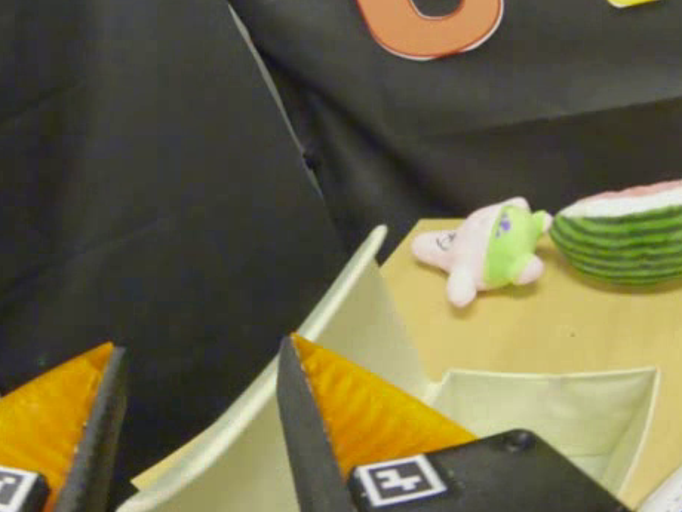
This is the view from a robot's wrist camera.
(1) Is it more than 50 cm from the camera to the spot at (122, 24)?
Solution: yes
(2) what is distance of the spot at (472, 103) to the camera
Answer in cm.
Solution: Roughly 80 cm.
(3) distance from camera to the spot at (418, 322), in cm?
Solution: Close to 73 cm.
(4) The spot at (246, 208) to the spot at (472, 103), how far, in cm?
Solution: Straight line: 53 cm.
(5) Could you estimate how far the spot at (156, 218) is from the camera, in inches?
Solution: Maybe 36 in.
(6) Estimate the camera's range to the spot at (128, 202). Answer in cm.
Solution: I'd estimate 87 cm.
